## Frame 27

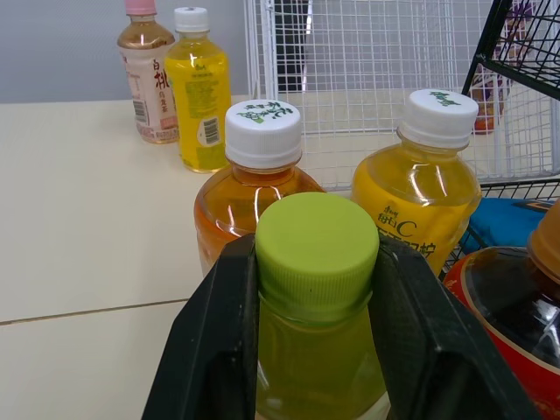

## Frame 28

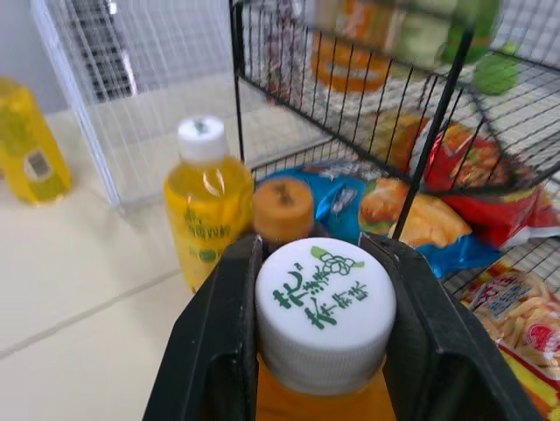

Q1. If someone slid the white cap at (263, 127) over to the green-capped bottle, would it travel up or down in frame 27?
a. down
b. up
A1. a

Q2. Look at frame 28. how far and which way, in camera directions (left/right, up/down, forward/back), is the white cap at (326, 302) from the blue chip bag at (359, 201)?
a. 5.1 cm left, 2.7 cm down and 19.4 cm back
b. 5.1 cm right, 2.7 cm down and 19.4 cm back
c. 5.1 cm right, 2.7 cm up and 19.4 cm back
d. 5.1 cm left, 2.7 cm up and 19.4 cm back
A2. a

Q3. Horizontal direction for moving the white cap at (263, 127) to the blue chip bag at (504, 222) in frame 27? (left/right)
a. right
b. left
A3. a

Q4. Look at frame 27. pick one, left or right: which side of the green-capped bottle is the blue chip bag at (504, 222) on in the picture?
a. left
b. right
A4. b

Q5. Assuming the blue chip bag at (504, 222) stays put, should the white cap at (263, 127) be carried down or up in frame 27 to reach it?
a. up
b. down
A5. b

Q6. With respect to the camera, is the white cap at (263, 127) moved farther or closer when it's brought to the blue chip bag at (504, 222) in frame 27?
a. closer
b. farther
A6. b

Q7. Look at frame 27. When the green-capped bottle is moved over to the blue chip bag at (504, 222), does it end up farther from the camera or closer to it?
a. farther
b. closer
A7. a

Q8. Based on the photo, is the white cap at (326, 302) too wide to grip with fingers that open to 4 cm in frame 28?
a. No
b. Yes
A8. a

